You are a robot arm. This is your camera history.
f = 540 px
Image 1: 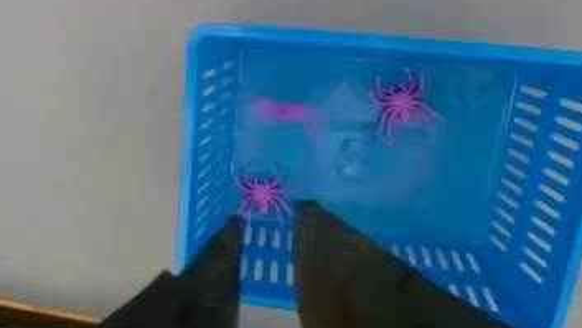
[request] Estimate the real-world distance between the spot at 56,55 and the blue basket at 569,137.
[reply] Roughly 0.224 m.
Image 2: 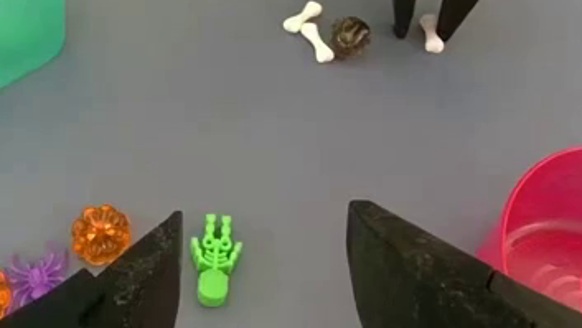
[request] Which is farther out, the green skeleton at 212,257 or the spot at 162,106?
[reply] It's the spot at 162,106.
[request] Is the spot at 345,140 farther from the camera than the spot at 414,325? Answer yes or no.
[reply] yes
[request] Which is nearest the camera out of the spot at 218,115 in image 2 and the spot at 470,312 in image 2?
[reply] That would be the spot at 470,312 in image 2.
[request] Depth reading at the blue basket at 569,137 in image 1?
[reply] 0.219 m from the camera.
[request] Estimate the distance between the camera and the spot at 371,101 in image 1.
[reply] The spot at 371,101 in image 1 sits about 0.255 m away.
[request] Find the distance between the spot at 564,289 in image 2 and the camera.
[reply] 0.238 m from the camera.
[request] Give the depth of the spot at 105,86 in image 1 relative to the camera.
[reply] Depth: 0.252 m.
